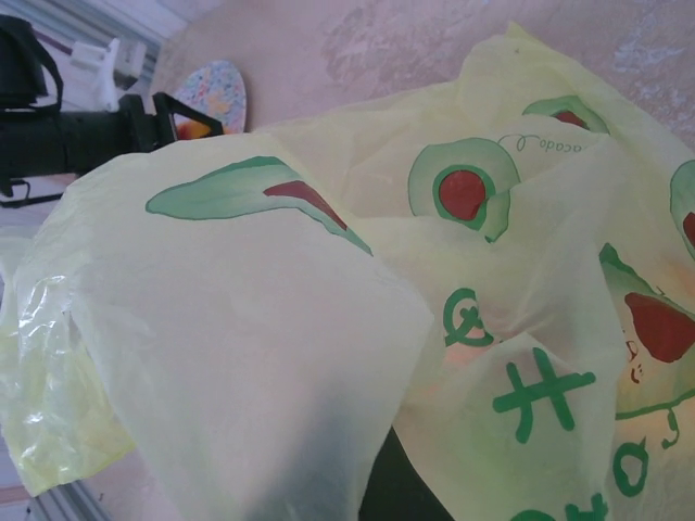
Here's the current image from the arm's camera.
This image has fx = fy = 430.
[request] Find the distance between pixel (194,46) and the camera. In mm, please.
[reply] Around 648 millimeters.
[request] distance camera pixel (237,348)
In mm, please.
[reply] Around 84 millimeters.
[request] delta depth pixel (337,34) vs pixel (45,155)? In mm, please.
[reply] Around 71 millimeters.
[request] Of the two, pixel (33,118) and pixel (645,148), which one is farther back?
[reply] Pixel (33,118).
